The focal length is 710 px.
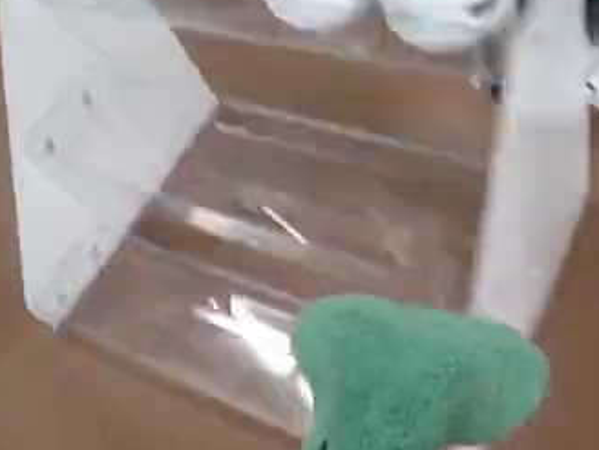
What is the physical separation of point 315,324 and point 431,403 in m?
0.033

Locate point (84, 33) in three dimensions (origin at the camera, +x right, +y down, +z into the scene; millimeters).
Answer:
(-149, -135, 526)

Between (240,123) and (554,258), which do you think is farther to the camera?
(240,123)

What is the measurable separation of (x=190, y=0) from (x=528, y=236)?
0.747 feet

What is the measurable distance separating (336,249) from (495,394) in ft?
1.255

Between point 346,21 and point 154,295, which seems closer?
point 346,21

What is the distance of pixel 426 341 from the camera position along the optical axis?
0.143 meters

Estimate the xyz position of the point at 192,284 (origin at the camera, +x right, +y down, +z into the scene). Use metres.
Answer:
(-0.079, 0.045, 0.554)

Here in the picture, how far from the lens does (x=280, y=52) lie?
2.176ft

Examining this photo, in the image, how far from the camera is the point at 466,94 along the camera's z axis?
0.554m

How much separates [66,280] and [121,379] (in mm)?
94

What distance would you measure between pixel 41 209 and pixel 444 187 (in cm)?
29.2

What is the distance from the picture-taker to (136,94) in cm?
57.6

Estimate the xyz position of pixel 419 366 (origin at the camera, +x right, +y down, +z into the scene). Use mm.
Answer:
(24, 28, 138)

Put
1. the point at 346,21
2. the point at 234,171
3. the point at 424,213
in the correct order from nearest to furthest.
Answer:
the point at 346,21 → the point at 424,213 → the point at 234,171

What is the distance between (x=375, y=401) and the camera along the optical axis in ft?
0.442

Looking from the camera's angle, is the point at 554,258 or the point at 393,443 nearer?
the point at 393,443

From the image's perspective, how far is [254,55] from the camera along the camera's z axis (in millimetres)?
672

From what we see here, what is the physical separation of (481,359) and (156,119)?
496 millimetres

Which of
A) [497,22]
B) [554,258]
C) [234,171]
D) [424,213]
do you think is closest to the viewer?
[497,22]

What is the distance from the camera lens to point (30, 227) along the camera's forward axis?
0.534 meters

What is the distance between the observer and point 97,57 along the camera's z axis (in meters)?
0.540

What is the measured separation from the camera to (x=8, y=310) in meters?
0.608
